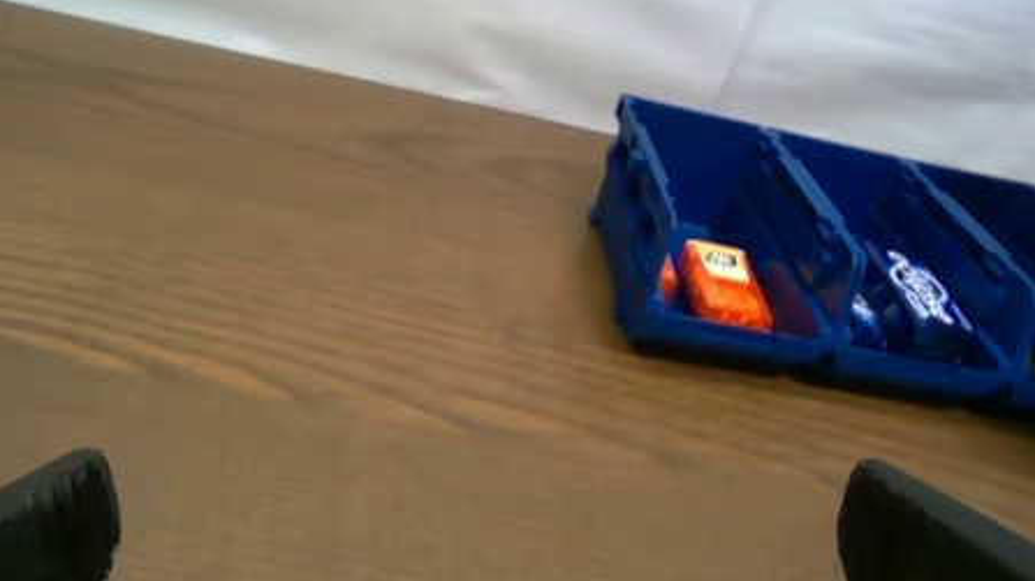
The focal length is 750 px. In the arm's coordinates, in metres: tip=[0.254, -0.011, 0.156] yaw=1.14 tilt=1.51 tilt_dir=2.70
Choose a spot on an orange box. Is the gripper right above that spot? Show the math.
Orange box: at (723, 292)
Going straight down, the gripper lands: below the picture
Offset right in the picture ~ 0.152 m
Offset up in the picture ~ 0.269 m
Picture right, in the arm's axes = (cos(yaw), sin(yaw)) = (cos(1.14), sin(1.14)) = (0.418, 0.909)
Picture up, in the arm's axes = (-sin(yaw), cos(yaw)) = (-0.909, 0.418)
Move = offset right * picture right + offset up * picture up = 0.152 * (0.418, 0.909) + 0.269 * (-0.909, 0.418) = (-0.181, 0.251) m
Goal = tip + move = (0.254, -0.011) + (-0.181, 0.251) = (0.073, 0.240) m
Length of the move = sqrt((-0.181)**2 + 0.251**2) = 0.309 m
Lined up (within 0.02 m)? 0.309 >= 0.02, so no
